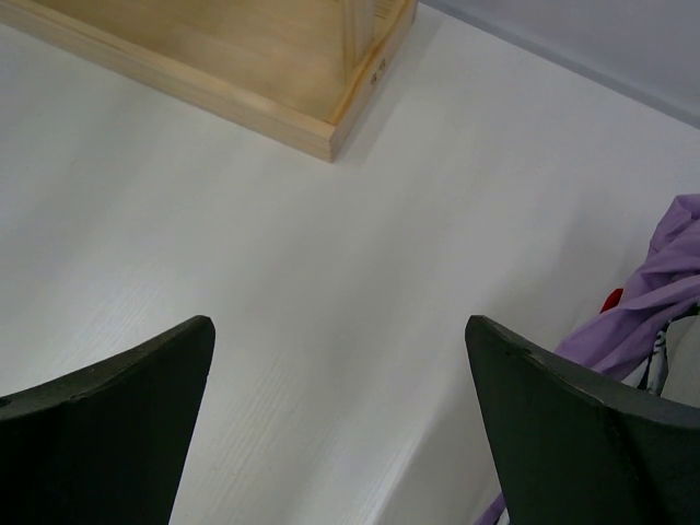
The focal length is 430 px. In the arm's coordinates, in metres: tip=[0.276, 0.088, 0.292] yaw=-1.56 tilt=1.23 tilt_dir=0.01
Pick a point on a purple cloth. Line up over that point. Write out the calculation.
Purple cloth: at (610, 345)
Where the gripper would land: (340, 389)
Error right in the picture ≈ 0.173 m
Error up in the picture ≈ 0.016 m
Picture right, in the arm's axes = (cos(yaw), sin(yaw)) = (cos(-1.56), sin(-1.56)) = (0.011, -1.000)
Picture up, in the arm's axes = (-sin(yaw), cos(yaw)) = (1.000, 0.011)
Move = error right × picture right + error up × picture up = 0.173 × (0.011, -1.000) + 0.016 × (1.000, 0.011) = (0.018, -0.173) m
New position = tip + move = (0.276, 0.088) + (0.018, -0.173) = (0.294, -0.085) m
Length of the move = √(0.018² + (-0.173)²) = 0.174 m
Lined up already (within 0.02 m)? 0.174 ≥ 0.02, so no
